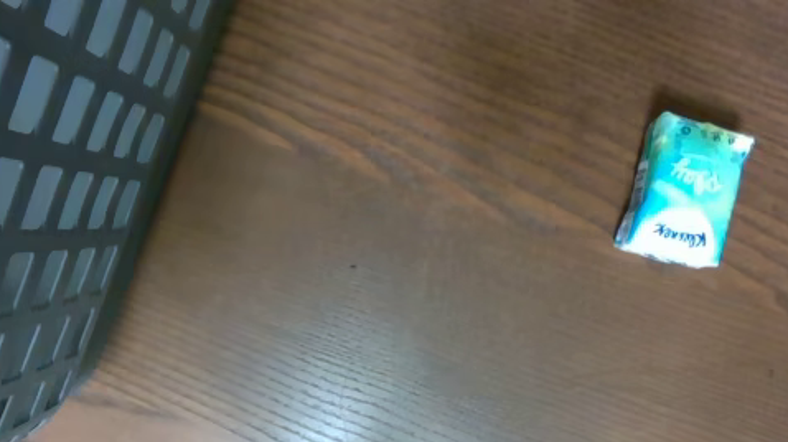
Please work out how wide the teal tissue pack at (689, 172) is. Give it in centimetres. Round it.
Roughly 5 centimetres
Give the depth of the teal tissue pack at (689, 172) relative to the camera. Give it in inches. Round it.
Roughly 11 inches
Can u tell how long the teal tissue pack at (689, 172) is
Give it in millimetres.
Roughly 75 millimetres
